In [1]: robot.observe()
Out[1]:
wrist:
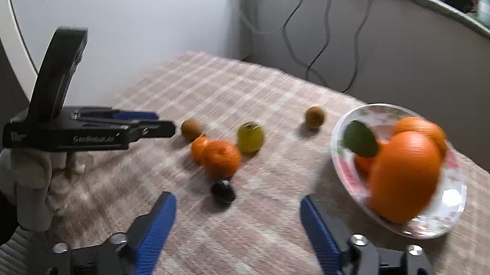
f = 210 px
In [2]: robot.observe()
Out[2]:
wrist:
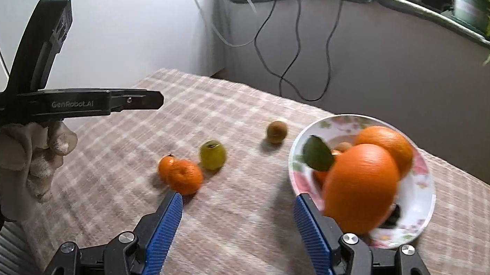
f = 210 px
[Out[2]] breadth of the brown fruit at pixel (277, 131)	2.7 centimeters.
